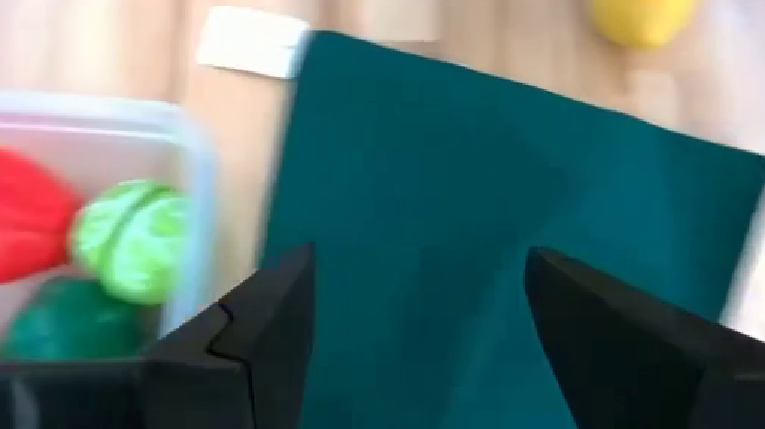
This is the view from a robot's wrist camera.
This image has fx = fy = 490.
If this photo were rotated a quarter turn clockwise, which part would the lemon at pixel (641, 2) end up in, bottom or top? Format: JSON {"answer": "bottom"}
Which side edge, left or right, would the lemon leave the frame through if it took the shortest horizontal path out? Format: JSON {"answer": "right"}
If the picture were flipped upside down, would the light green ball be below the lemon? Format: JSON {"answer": "no"}
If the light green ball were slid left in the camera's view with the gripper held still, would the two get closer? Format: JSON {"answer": "no"}
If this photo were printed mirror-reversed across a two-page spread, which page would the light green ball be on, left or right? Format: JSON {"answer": "right"}
